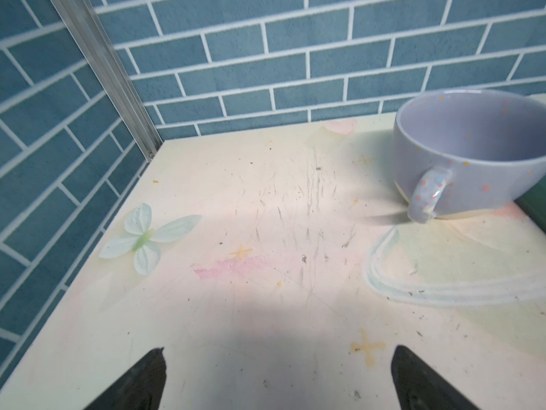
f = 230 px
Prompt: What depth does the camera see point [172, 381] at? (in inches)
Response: 6.7 inches

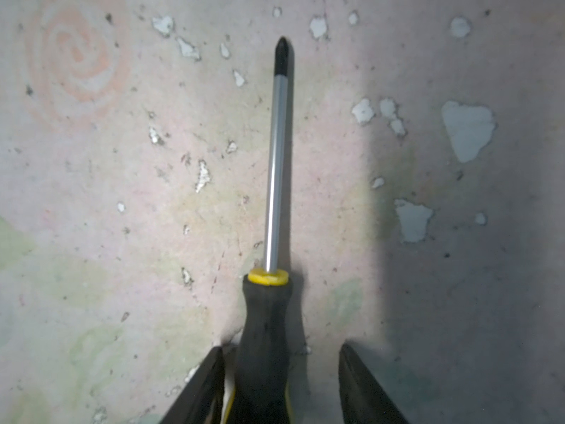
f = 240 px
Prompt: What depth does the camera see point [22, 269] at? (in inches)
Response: 3.5 inches

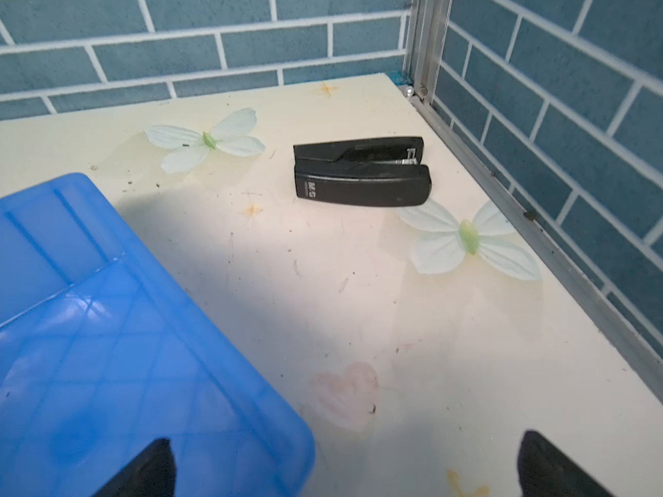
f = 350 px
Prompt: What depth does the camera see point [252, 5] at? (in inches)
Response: 14.2 inches

